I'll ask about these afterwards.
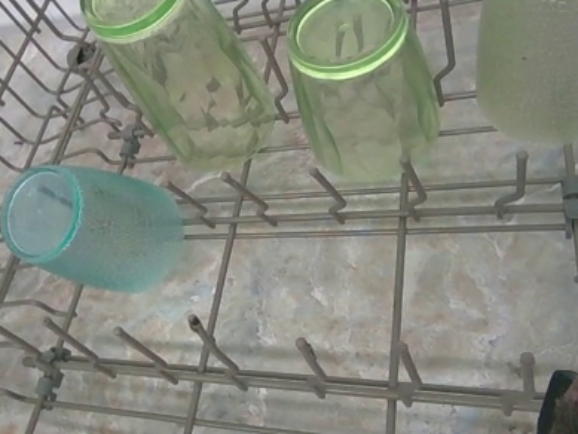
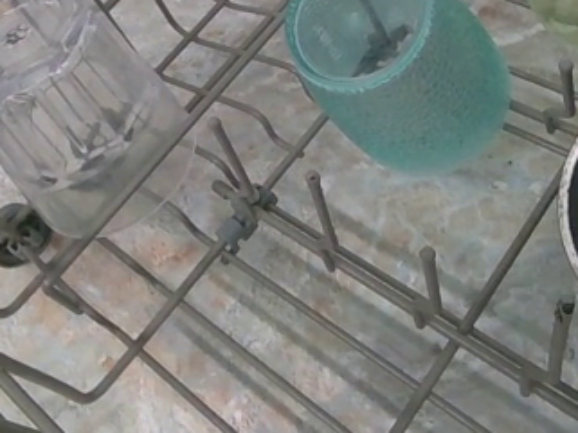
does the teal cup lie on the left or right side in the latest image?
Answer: right
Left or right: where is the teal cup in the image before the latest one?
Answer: left
